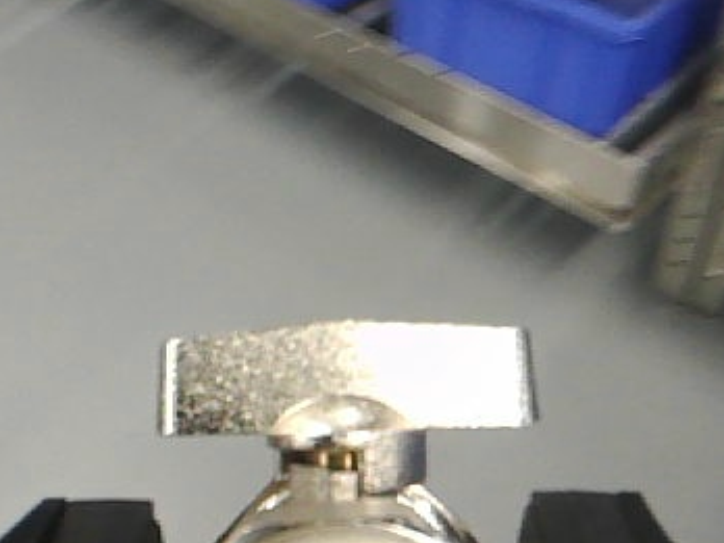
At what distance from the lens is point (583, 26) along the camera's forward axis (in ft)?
4.05

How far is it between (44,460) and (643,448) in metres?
0.79

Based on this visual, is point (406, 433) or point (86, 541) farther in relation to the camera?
point (406, 433)

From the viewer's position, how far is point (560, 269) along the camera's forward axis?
5.085 feet

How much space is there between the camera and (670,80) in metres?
1.35

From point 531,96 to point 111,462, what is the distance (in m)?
0.74

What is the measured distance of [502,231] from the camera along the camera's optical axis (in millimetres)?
1598

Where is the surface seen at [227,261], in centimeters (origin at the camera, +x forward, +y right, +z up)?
(157.2, -20.7, 1.6)

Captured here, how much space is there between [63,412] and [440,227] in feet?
2.06

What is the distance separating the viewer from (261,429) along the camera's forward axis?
151 mm

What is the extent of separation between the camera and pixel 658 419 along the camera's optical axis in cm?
138.1

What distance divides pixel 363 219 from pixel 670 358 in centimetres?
50.4

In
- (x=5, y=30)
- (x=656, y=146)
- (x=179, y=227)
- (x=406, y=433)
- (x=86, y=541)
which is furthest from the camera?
(x=5, y=30)

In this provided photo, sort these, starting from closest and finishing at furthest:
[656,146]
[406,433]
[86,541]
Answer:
[86,541] < [406,433] < [656,146]

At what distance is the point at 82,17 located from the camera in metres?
2.03

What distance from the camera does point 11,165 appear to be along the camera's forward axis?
174.0 cm

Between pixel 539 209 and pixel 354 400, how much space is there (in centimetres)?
150.8

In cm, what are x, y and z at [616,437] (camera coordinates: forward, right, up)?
(136.0, 33.2, -21.8)

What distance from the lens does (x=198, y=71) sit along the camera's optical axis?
188.7 cm

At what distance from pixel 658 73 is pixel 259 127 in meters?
0.71

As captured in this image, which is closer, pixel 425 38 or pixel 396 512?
pixel 396 512

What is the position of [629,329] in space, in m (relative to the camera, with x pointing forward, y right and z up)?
(1.475, 0.378, -0.083)

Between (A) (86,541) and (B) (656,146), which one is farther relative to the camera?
(B) (656,146)
